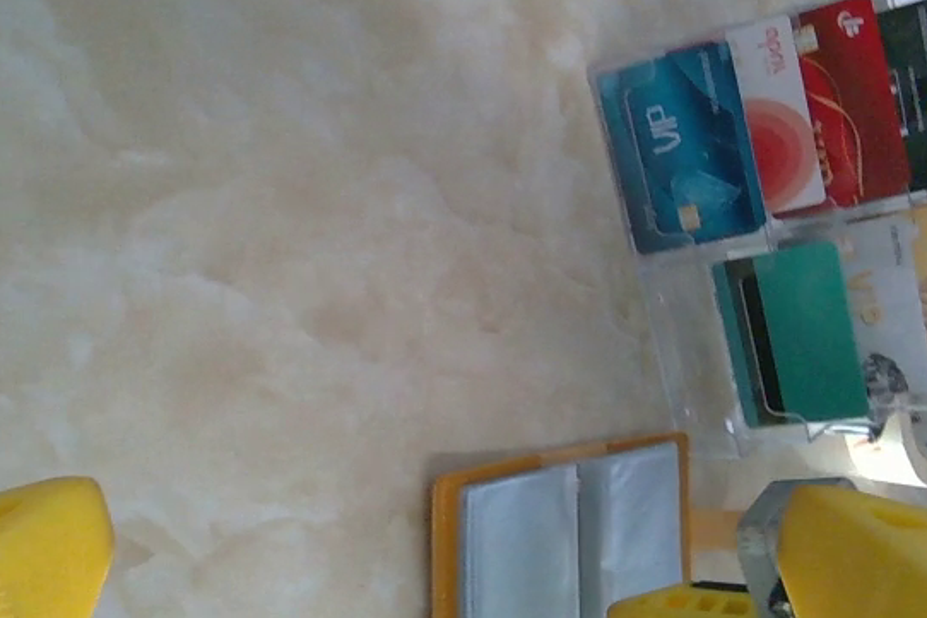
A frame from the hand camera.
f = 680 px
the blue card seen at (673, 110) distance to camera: 30.3 centimetres
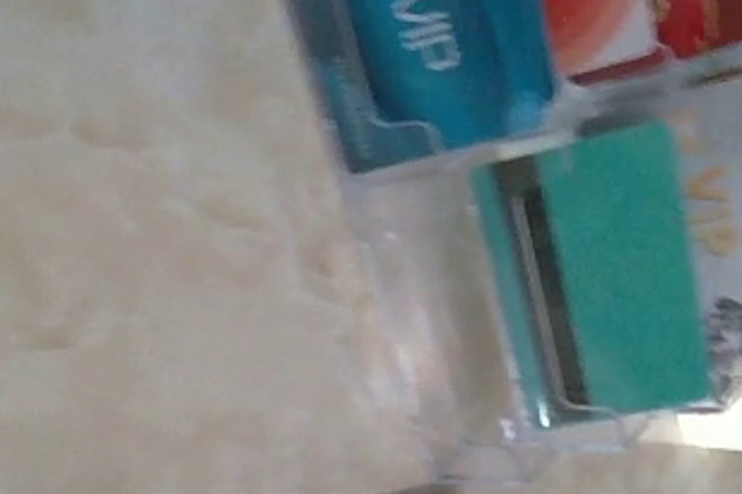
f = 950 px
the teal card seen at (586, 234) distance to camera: 26.5 centimetres
